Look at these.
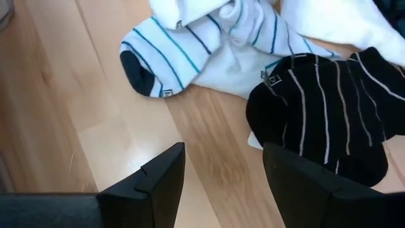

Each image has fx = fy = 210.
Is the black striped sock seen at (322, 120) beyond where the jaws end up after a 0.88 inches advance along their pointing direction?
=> yes
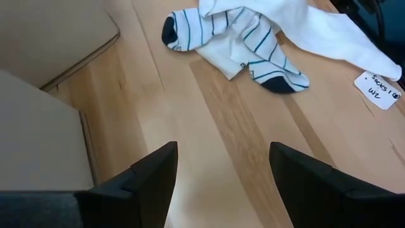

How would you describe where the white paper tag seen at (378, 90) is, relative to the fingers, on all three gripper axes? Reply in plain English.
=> Approximately 8.0 inches right, 0.0 inches up and 5.9 inches forward.
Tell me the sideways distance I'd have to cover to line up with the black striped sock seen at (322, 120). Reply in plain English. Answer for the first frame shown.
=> 3.3 inches right, approximately.
